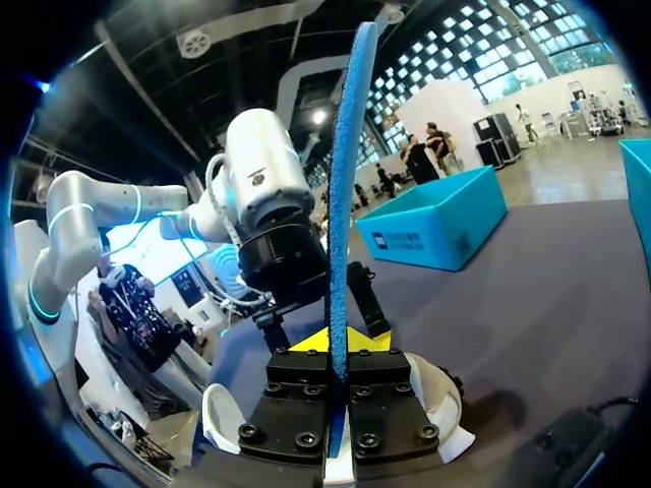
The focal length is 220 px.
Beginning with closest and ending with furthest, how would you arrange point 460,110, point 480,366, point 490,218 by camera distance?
point 480,366, point 490,218, point 460,110

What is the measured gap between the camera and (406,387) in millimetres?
63

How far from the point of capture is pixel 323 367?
0.236 feet

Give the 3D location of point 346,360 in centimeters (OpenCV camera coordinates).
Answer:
(0.3, 4.6, 8.1)

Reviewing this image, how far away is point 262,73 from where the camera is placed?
3.575 metres

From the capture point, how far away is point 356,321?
422 millimetres

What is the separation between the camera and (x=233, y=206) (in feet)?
0.828

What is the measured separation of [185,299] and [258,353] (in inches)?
180.75

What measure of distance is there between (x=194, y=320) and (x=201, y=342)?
89.0 cm

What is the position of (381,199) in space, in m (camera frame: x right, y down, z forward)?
(1.328, -1.597, 6.585)

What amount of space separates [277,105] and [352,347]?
664.0cm

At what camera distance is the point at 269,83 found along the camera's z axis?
4.005 meters

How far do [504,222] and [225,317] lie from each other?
441.9cm

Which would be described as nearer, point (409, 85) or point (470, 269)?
point (470, 269)

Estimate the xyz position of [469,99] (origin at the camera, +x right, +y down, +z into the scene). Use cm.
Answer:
(336.2, -392.8, 375.9)

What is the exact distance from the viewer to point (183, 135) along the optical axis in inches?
151.19

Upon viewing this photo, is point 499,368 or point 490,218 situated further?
point 490,218

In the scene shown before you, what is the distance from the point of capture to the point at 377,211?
2.369 ft

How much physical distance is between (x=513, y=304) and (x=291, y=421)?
12.50 inches

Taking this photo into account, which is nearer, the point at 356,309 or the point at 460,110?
the point at 356,309

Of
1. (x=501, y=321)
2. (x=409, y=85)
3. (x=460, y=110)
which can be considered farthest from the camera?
(x=409, y=85)

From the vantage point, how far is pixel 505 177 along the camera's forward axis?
330.1 centimetres

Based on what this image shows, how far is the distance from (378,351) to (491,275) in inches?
13.40
